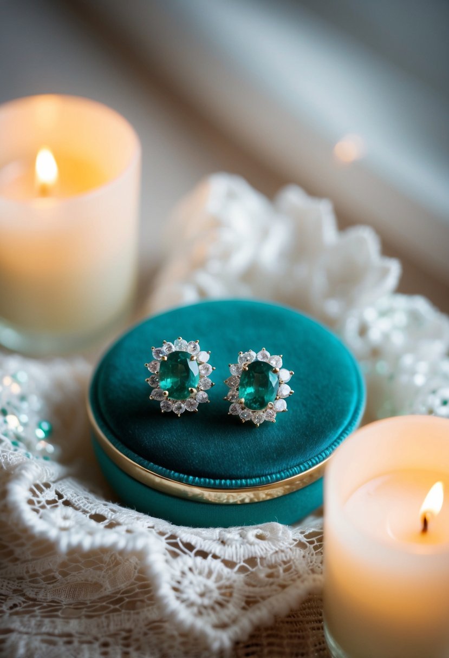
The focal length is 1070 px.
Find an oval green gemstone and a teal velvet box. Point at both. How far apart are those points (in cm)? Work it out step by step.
Oval green gemstone: at (179, 375), depth ≈ 24.6 cm
Teal velvet box: at (213, 438), depth ≈ 24.4 cm
Offset across the image ≈ 1.6 cm
Depth offset = 24.6 - 24.4 = 0.2 cm
Straight-line distance = √(offset across the image² + depth offset²) = √(1.6² + 0.2²) = 1.6 cm
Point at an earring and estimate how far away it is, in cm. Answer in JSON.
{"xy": [180, 375], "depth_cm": 24.6}
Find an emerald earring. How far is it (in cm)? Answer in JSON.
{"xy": [258, 387], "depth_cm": 24.3}
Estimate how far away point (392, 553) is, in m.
0.20
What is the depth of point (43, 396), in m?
0.28
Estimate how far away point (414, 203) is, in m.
0.32
